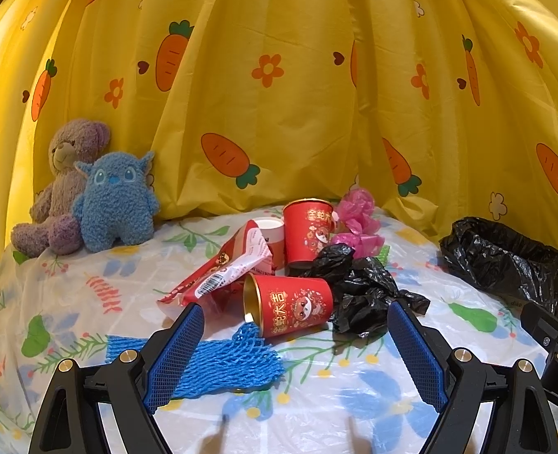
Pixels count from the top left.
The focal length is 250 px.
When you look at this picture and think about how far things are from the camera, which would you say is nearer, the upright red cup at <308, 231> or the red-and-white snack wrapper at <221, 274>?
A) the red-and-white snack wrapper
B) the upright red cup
A)
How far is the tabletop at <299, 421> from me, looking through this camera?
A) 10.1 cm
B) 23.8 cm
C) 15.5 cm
C)
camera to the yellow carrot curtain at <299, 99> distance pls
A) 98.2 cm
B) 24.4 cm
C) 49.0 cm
C)
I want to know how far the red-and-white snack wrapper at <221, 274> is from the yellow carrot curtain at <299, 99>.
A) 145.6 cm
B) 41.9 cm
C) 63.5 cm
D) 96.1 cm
B)
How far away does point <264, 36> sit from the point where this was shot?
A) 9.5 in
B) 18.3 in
B)
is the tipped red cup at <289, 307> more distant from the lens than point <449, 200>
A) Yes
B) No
B)
